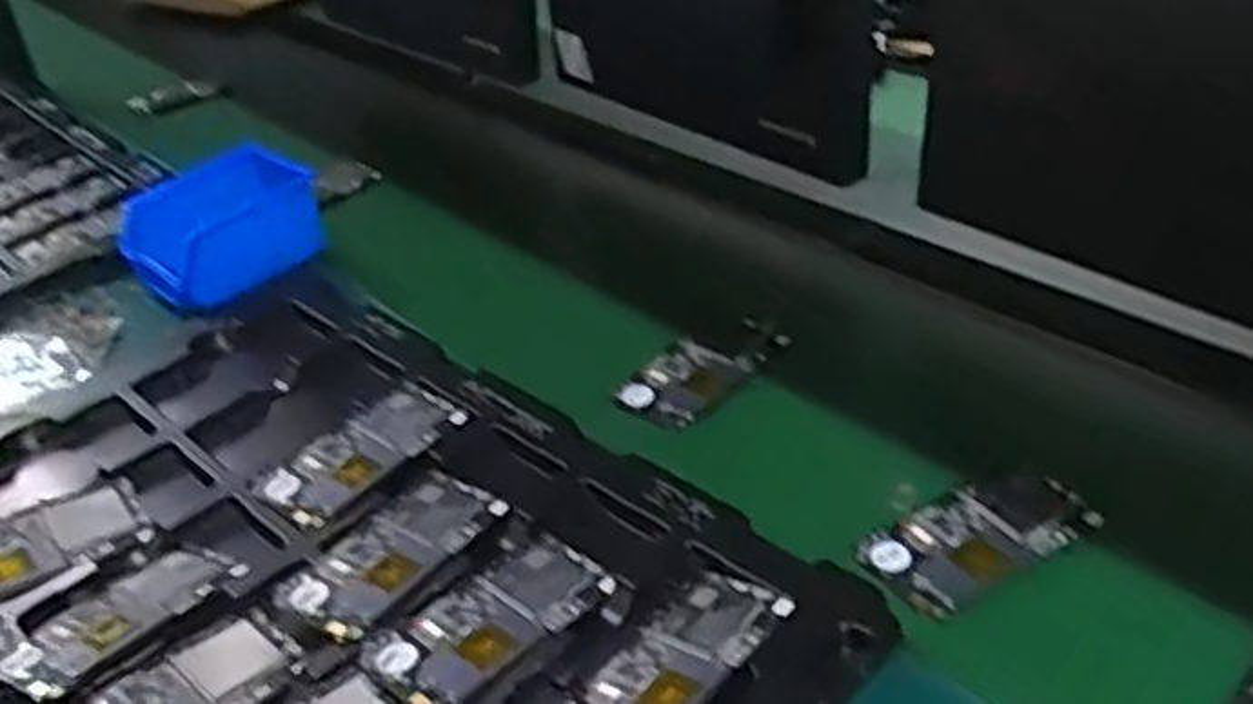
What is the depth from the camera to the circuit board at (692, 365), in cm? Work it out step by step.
Edges: (641, 417), (768, 322)
Actual size across the line of sight ≈ 10.7 cm
Apparent size = √((768 − 641)² + (417 − 322)²) = 159 px
Focal length ≈ 1140 px
Depth = focal length × actual size / apparent size = 1140 × 10.7 / 159 = 76.7 cm
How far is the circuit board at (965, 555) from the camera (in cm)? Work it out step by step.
Edges: (889, 589), (1064, 484)
Actual size across the line of sight ≈ 10.9 cm
Apparent size = √((1064 − 889)² + (589 − 484)²) = 204 px
Depth = focal length × actual size / apparent size = 1140 × 10.9 / 204 = 60.9 cm
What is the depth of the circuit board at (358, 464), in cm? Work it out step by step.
Edges: (276, 512), (445, 399)
Actual size across the line of sight ≈ 12.4 cm
Apparent size = √((445 − 276)² + (512 − 399)²) = 203 px
Depth = focal length × actual size / apparent size = 1140 × 12.4 / 203 = 69.6 cm
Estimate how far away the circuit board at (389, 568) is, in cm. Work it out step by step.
Edges: (304, 624), (484, 490)
Actual size across the line of sight ≈ 12.3 cm
Apparent size = √((484 − 304)² + (624 − 490)²) = 224 px
Depth = focal length × actual size / apparent size = 1140 × 12.3 / 224 = 62.6 cm
